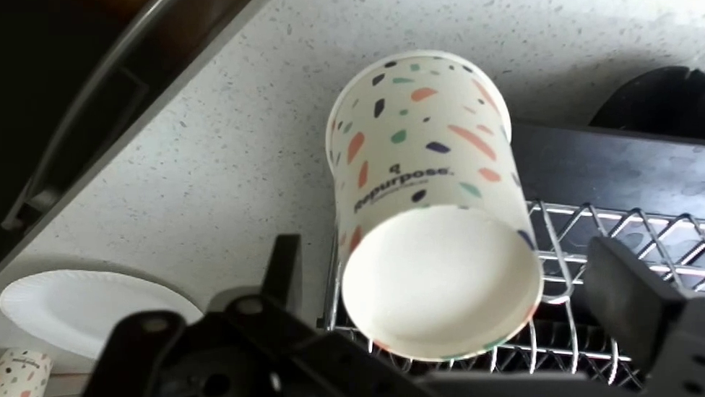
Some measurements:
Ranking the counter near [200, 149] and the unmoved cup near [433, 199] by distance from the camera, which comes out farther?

Between the counter near [200, 149] and the unmoved cup near [433, 199], the one lying at greater depth is the counter.

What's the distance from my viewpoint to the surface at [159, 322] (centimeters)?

The distance between the lens and the surface at [159, 322] is 10.6 centimeters.

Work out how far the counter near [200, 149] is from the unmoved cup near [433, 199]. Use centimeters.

Taking depth into account, the counter near [200, 149] and the unmoved cup near [433, 199] are 27.7 centimeters apart.

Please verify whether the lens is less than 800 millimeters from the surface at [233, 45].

Yes

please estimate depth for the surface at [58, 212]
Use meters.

The camera sees the surface at [58, 212] at a depth of 0.461 meters.

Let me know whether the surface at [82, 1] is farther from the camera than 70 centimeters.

Yes

